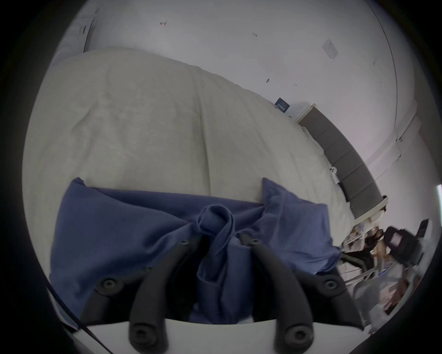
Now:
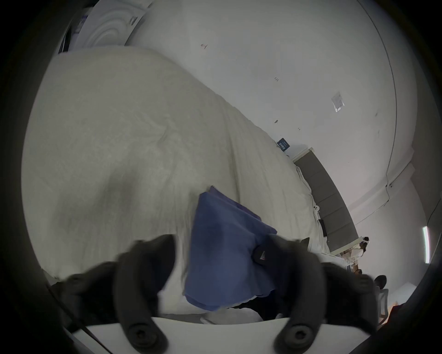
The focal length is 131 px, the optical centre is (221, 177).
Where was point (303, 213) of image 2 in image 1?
[321, 178]
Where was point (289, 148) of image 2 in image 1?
[289, 108]
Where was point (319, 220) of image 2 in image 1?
[338, 184]
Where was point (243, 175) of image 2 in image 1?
[222, 137]
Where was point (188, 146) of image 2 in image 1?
[119, 117]
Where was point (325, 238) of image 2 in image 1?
[348, 203]
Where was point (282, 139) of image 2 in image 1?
[280, 99]
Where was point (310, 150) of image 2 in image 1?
[313, 106]
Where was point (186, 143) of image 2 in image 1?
[116, 115]
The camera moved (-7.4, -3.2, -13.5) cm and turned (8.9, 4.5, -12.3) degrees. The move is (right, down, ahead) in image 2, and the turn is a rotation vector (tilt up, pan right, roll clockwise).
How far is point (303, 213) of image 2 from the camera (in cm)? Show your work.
Match in image 1: (321, 178)
Lens distortion: too large to triangulate
Estimated depth ≈ 68.1 cm
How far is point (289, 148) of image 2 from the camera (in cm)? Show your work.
Match in image 1: (289, 108)
Lens distortion: too large to triangulate
Estimated depth ≈ 144.9 cm
